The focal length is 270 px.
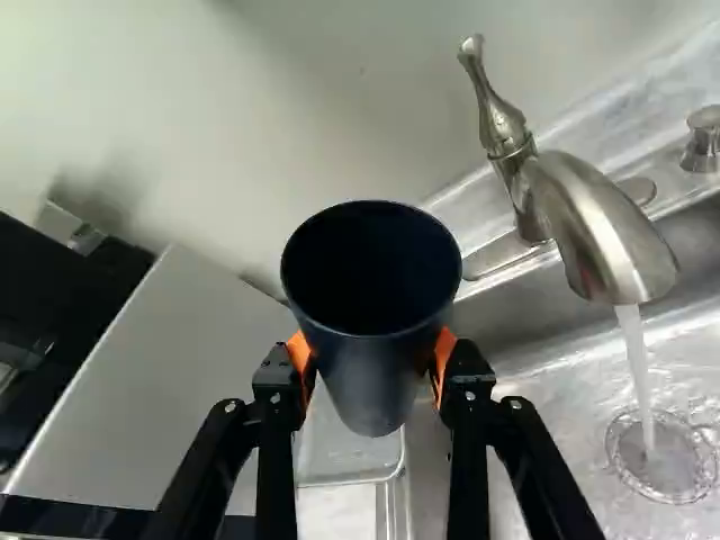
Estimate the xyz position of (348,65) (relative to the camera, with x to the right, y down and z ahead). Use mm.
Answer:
(-28, -267, 332)

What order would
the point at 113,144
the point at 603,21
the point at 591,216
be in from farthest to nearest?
the point at 113,144 > the point at 603,21 > the point at 591,216

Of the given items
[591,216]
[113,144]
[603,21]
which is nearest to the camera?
[591,216]

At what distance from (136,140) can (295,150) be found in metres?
0.234

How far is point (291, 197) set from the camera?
0.464 m

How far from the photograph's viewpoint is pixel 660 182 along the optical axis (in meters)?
0.327

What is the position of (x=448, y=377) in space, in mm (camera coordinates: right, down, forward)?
(37, 47, 130)

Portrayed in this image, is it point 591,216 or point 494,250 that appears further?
point 494,250

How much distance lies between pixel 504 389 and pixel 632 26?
542 millimetres

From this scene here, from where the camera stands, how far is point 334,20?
0.302 m

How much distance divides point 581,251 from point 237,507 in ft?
1.560

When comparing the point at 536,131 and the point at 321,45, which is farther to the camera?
the point at 536,131

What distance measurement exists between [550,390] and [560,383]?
21mm

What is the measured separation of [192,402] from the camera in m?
0.363

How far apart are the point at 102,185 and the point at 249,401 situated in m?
0.436

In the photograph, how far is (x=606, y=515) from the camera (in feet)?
1.123

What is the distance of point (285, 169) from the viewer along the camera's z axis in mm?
427

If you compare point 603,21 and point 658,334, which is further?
point 658,334

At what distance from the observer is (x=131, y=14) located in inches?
11.47

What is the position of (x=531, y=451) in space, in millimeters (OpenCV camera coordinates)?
(60, 63, 99)

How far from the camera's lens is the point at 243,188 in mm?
451

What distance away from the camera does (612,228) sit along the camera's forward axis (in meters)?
0.148

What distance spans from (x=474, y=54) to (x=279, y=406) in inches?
11.91
